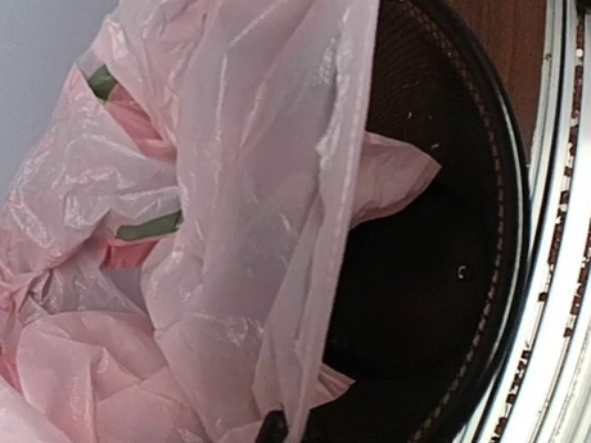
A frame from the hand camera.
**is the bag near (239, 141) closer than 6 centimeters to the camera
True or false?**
False.

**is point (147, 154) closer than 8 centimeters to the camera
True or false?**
False.

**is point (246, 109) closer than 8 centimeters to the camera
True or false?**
False.

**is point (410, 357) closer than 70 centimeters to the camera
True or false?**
True.

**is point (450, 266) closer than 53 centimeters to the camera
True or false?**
True.

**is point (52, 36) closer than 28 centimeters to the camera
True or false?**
False.

